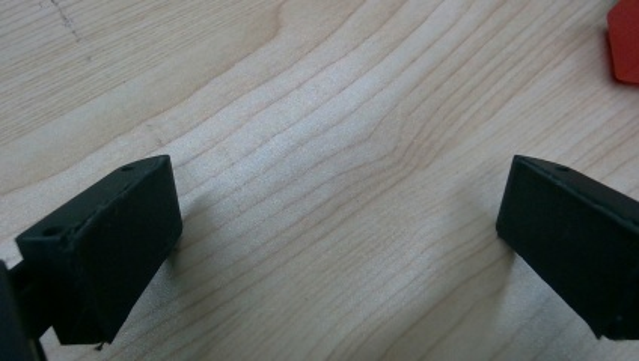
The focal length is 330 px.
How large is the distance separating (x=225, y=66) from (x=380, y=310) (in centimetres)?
9.5

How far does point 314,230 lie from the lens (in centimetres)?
9.8

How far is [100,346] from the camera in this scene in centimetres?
8.2

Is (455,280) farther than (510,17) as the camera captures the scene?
No

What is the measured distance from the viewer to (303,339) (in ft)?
0.288

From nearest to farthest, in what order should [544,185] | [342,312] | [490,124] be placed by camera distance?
[544,185] → [342,312] → [490,124]

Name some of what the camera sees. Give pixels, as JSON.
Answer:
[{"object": "red brick", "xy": [626, 39]}]

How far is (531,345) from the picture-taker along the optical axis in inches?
3.50

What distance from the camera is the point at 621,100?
0.116 m

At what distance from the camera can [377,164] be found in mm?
105

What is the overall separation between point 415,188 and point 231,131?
0.062 m

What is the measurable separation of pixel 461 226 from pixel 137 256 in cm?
8.7

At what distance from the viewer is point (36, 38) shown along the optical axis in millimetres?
118

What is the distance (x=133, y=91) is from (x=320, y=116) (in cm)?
6.5

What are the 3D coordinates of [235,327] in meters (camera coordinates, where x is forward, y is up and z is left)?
(0.088, -0.040, 0.023)

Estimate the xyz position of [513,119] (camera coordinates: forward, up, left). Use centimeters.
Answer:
(11.2, 2.1, -6.7)

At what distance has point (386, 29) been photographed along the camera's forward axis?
12.4cm

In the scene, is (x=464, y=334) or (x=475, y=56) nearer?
(x=464, y=334)
